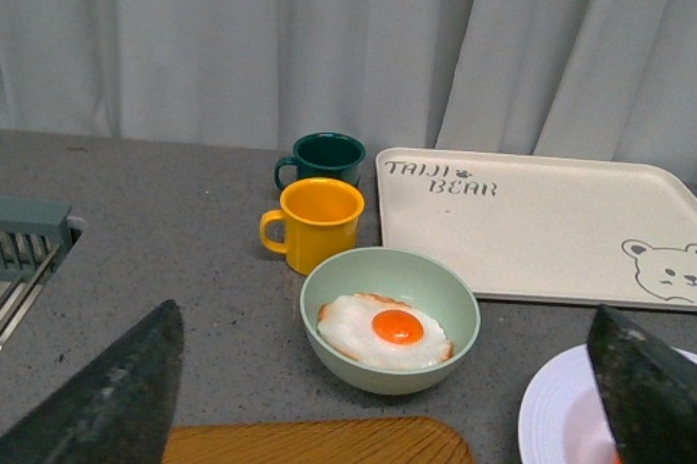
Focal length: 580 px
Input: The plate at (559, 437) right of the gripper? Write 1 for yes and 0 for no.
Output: 1
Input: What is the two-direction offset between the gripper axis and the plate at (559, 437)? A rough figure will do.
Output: 6in right, 10in down.
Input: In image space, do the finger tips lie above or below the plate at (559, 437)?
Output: Above.
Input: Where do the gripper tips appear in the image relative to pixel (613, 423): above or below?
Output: Above.
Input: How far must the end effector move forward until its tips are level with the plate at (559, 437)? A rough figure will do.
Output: 7in forward.
